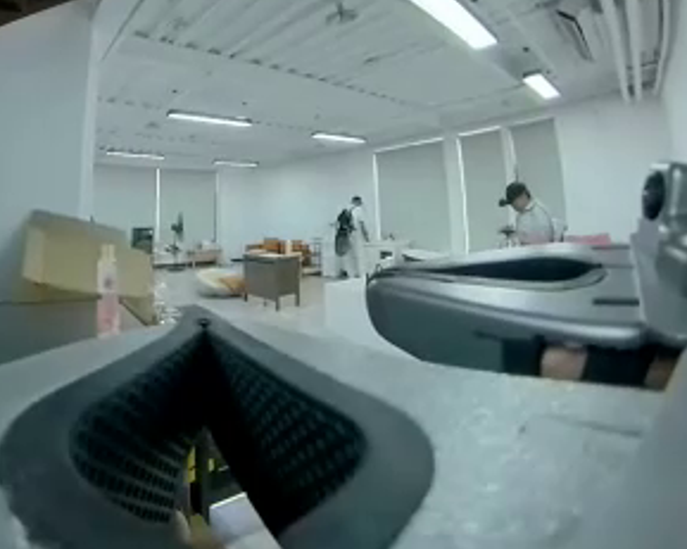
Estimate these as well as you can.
Q: depth from camera for the point at 481,217
(Unit: meters) Format: JSON
A: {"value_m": 5.74}
Q: Does the camera see the point at 67,284 from a shorter distance than the point at 307,43? Format: JSON
A: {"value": true}
Q: Does the gap between the lens and the point at 131,262 exceed 3.2 meters? Format: JSON
A: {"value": false}
Q: Where along the depth axis is the point at 181,174, counting from the camera? (Unit: meters) Format: JSON
A: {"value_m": 5.43}
Q: Measure the straight-line distance from the point at 67,284 to the point at 131,262. (Unit: meters) Format: JSON
A: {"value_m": 0.33}
